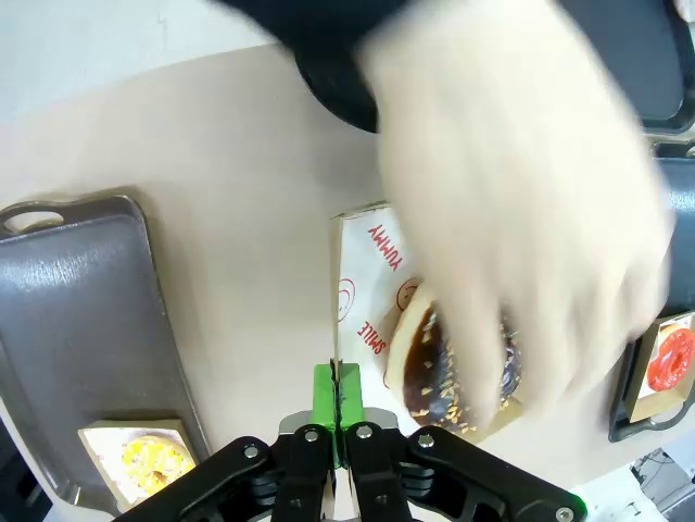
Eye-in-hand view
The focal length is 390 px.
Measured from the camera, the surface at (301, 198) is 32.4 centimeters away.
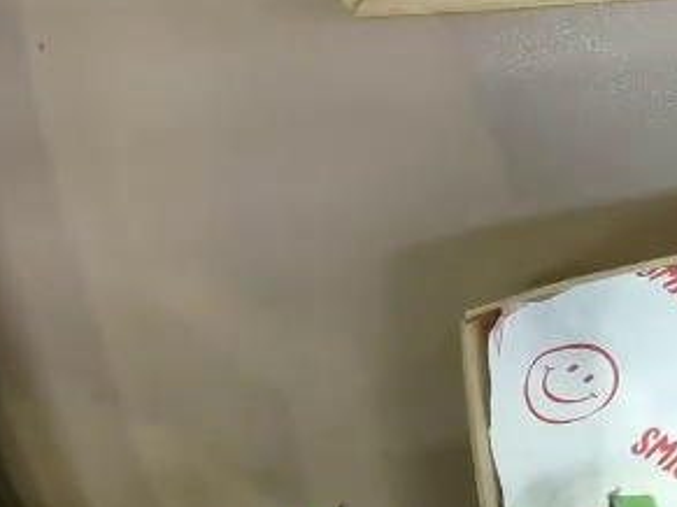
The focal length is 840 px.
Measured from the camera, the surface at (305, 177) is 15.2 centimeters away.
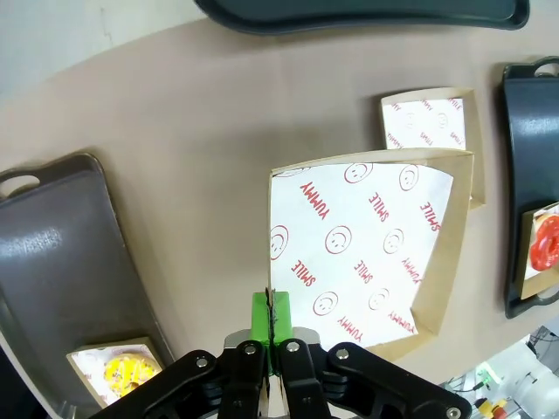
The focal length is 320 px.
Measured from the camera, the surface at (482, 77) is 32.4 centimeters away.
